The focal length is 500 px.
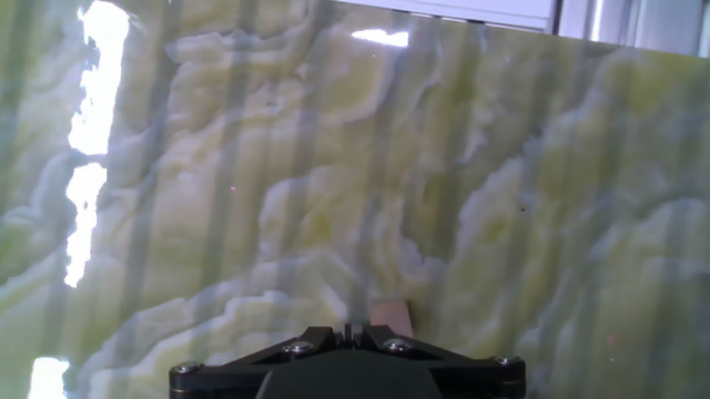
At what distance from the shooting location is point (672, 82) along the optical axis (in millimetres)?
261

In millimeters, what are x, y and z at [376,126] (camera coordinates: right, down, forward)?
(10, -36, 264)

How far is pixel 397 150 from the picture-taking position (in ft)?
0.865

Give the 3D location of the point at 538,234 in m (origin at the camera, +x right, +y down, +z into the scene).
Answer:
(0.094, 0.021, 0.263)

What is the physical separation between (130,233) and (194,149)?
0.056 meters

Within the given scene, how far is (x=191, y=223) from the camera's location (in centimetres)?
26.6

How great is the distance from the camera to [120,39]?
0.266 meters

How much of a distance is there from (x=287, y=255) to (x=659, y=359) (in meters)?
0.202

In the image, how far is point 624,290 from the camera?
0.860 feet

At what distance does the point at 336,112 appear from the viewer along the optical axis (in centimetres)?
26.4

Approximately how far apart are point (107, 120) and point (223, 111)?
0.203 ft

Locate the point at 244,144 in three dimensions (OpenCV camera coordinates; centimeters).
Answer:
(-6.0, -2.7, 26.5)

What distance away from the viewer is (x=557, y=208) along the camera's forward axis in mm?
262

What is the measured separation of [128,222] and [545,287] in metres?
0.222

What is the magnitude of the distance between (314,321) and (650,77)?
0.217 meters

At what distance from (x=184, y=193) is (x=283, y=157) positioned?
2.19 inches

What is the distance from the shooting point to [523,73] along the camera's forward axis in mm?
262

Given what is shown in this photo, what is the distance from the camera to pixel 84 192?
10.51 inches
